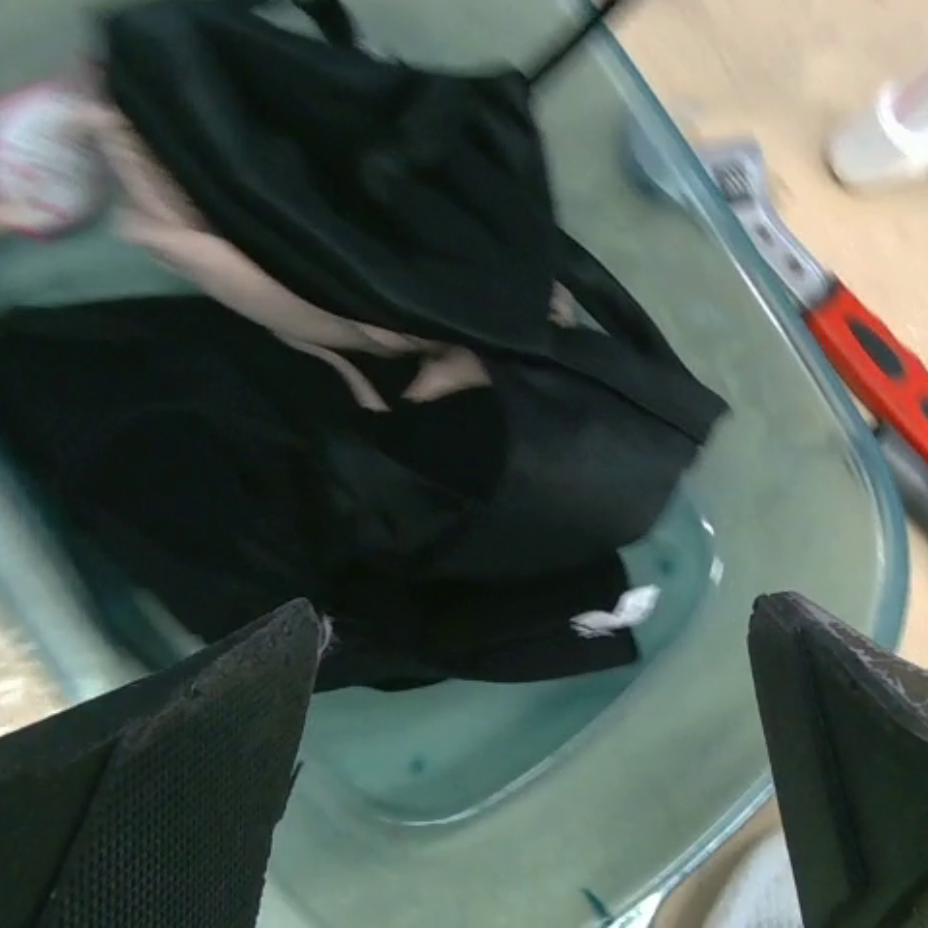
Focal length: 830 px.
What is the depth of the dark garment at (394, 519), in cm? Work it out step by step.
True size ≈ 17.8 cm
Opposite edges: (3, 441), (621, 564)
Size in the image = √((621 − 3)² + (564 − 441)²) = 630 px
Distance = focal length × true size / size in the image = 830 × 17.8 / 630 = 23.5 cm
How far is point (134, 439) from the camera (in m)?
0.242
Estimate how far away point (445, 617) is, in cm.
24.1
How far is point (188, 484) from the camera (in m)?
0.245
